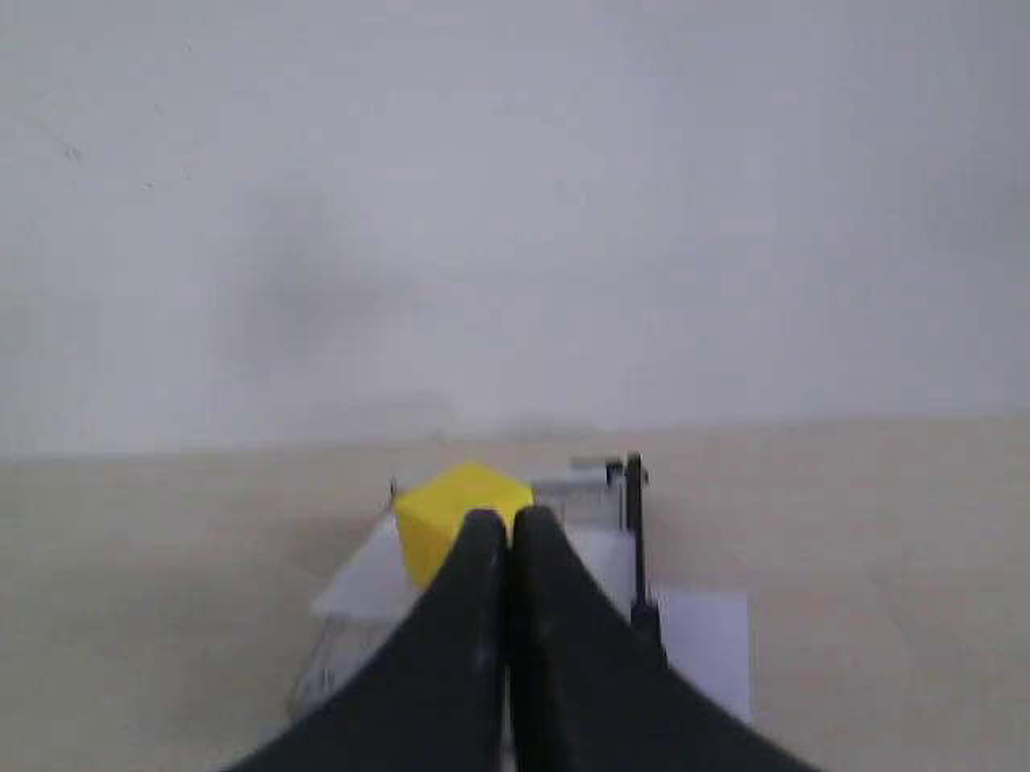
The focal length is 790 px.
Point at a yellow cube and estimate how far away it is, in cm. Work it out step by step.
Position in the image: (430, 510)
Edges: (402, 547), (509, 478)
Span in pixels = √((509 − 402)² + (547 − 478)²) = 127 px
Physical span ≈ 7.6 cm
Depth = focal length × physical span / span in pixels = 790 × 7.6 / 127 = 47.3 cm
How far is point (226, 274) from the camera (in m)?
0.724
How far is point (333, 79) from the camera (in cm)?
64.0
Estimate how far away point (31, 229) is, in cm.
73.4
